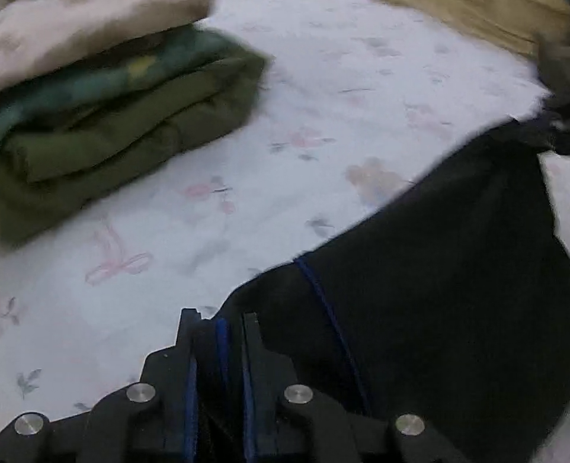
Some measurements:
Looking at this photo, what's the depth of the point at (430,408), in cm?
About 15 cm from the camera.
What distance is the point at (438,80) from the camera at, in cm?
About 37 cm from the camera.
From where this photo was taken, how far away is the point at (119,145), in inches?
Depth: 10 in.
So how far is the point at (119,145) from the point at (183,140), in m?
Approximately 0.06 m.
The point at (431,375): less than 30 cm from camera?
yes
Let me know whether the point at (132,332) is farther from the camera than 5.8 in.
yes
